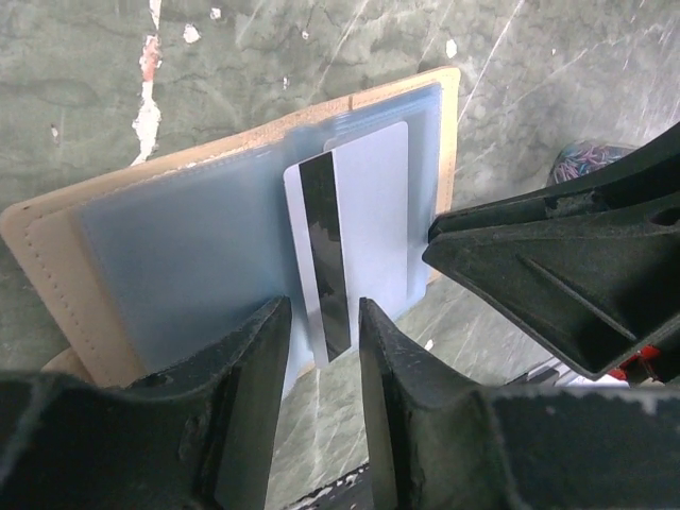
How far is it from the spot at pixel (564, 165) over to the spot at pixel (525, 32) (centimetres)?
About 10.8 cm.

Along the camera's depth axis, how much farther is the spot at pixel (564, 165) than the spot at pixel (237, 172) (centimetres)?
About 15.8 cm.

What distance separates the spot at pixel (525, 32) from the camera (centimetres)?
About 20.3 cm.

